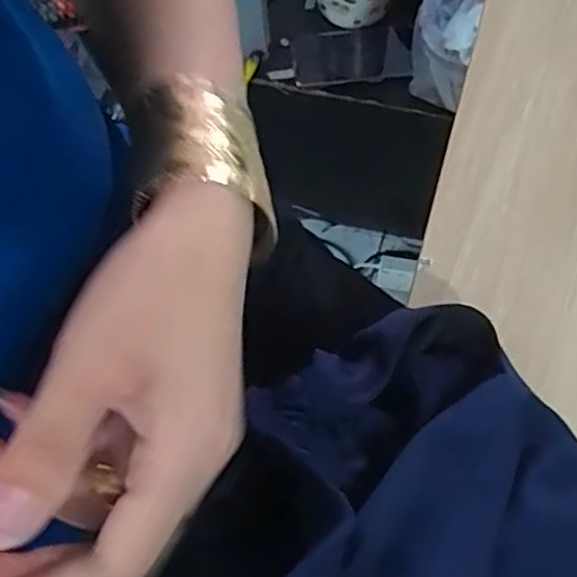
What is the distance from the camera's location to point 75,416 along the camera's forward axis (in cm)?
19.1

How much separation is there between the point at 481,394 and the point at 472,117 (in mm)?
195

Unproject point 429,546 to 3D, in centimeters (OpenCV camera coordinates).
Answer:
(6.4, 11.5, 29.7)

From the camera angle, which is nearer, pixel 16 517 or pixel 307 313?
pixel 16 517

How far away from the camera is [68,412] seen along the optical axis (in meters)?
0.191

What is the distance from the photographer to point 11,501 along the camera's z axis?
17.5cm

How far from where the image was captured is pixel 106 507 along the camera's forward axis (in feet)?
0.794

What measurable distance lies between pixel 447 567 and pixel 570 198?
0.795 ft

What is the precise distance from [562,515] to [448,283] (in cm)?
15.1

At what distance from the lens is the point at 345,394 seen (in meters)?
0.353

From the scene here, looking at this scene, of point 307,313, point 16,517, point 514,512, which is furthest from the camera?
point 307,313

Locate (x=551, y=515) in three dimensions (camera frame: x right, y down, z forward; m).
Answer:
(0.132, 0.114, 0.328)

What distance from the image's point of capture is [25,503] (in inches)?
6.91

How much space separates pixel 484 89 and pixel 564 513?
0.904 feet

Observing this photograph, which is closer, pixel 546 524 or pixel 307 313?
pixel 546 524

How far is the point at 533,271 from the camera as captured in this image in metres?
0.410

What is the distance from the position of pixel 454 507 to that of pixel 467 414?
5.1 cm

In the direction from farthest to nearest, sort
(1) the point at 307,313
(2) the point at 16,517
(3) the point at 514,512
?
1. (1) the point at 307,313
2. (3) the point at 514,512
3. (2) the point at 16,517

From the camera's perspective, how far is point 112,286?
202 millimetres

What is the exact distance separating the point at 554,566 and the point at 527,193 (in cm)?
22.4

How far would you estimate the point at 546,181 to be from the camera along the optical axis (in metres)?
0.420

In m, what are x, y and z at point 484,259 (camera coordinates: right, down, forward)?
(0.125, -0.018, 0.417)
